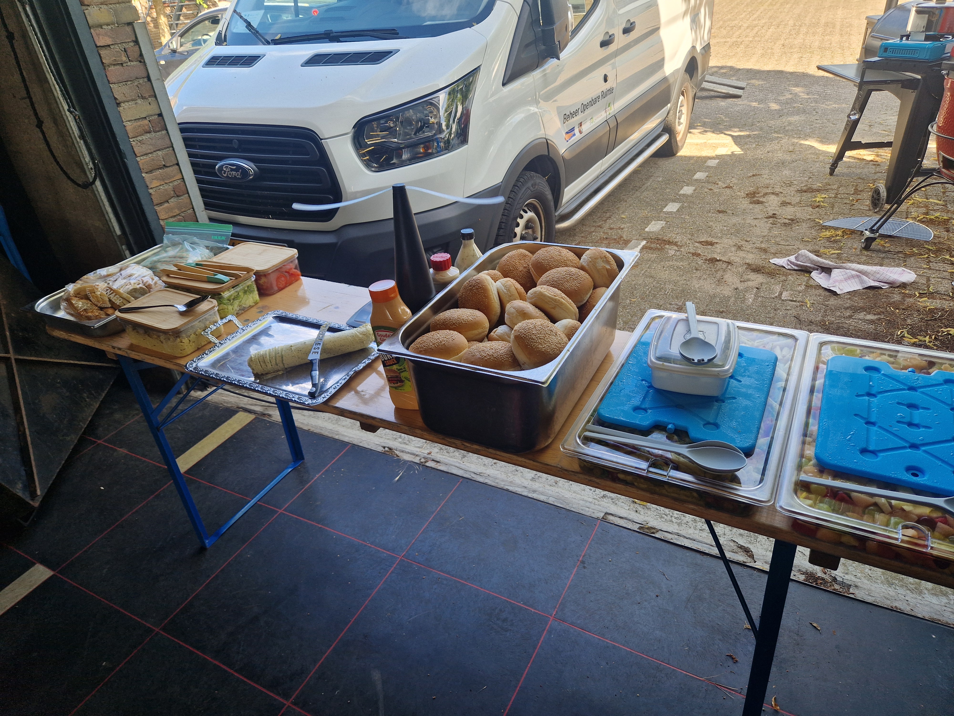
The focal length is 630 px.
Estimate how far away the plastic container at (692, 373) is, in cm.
117.5
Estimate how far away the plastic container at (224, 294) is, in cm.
180.0
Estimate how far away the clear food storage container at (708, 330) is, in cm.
117.5
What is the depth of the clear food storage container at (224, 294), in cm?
180.0
